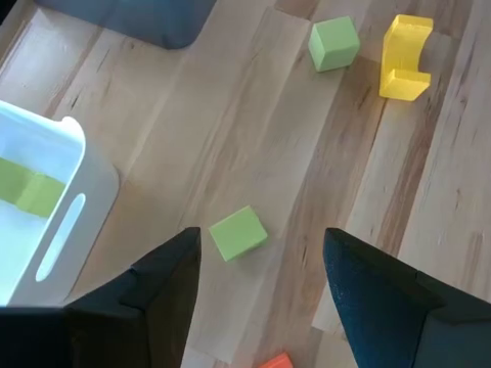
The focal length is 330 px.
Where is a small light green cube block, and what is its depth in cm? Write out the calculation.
Position in the image: (238, 233)
Edge pixels: (216, 245), (260, 222)
Apparent span = √((260 - 216)² + (245 - 222)²) = 50 px
True span ≈ 3.7 cm
Distance = focal length · true span / apparent span = 330 · 3.7 / 50 = 24.4 cm
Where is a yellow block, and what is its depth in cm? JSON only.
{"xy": [404, 82], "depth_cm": 26.2}
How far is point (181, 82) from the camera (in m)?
0.296
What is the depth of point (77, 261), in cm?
24.8
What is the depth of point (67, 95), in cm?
29.6
